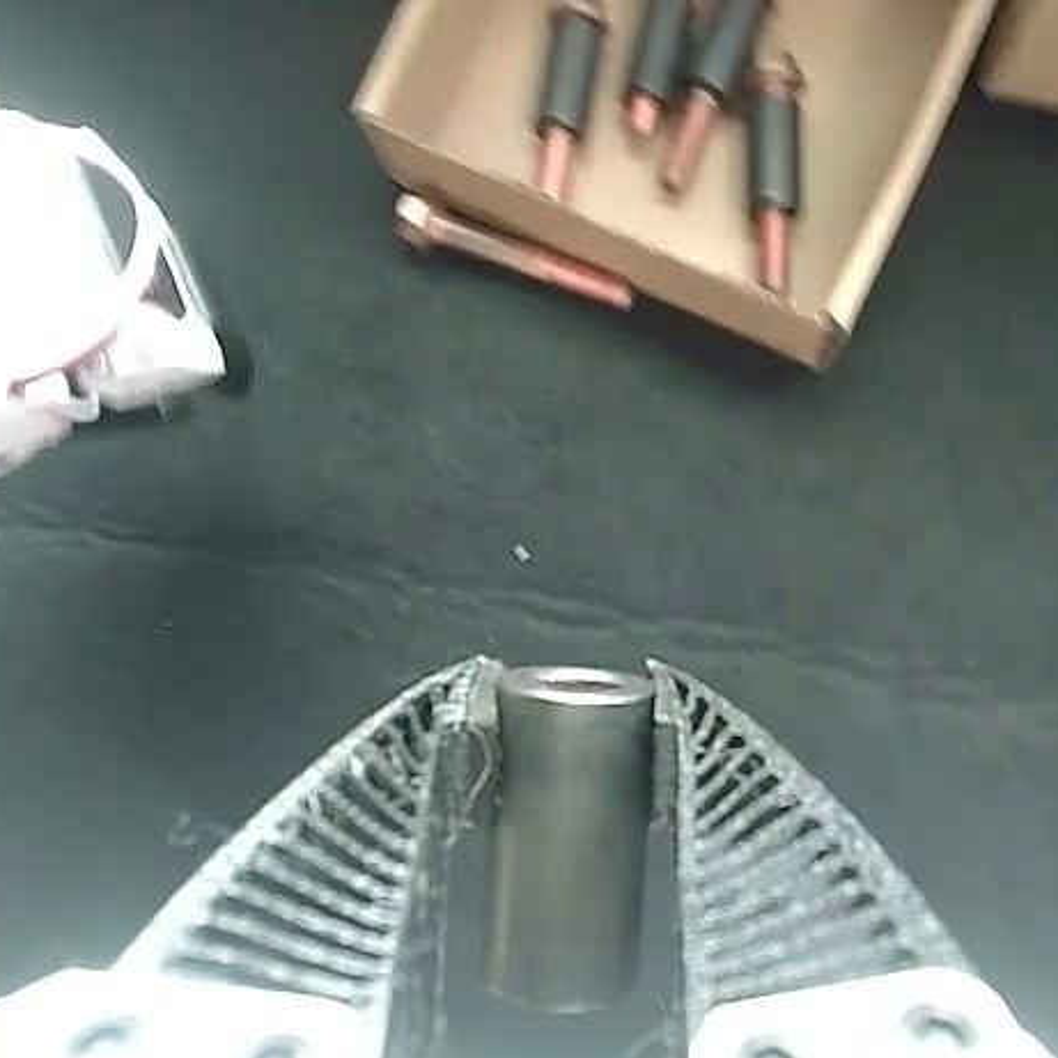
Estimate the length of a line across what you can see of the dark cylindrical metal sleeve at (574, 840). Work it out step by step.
Actual size ≈ 1.9 cm
Edges: (493, 836), (645, 844)
Apparent size = √((645 - 493)² + (844 - 836)²) = 152 px
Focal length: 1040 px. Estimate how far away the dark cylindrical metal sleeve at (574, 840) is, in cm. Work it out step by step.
Depth = focal length · actual size / apparent size = 1040 · 1.9 / 152 = 13.0 cm
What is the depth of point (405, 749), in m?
0.112
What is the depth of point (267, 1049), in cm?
7.4
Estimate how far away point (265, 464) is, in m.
0.348
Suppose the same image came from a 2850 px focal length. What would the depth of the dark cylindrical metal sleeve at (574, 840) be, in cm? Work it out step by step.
Depth = focal length · actual size / apparent size = 2850 · 1.9 / 152 = 35.6 cm
